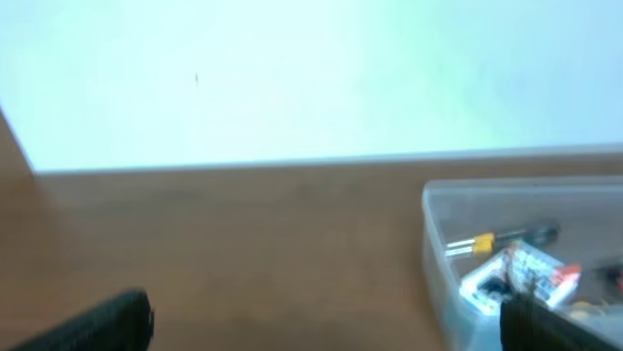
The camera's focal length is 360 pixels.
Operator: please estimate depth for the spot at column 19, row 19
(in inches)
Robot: Roughly 22.8 inches.
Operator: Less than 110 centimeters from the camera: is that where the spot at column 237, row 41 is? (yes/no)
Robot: Yes.
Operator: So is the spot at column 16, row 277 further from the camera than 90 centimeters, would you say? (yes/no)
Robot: No.
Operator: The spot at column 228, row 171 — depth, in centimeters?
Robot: Roughly 68.4 centimeters.
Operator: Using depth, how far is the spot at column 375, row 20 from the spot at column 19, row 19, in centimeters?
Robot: Roughly 55.2 centimeters.
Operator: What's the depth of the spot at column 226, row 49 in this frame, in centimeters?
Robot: Roughly 59.2 centimeters.
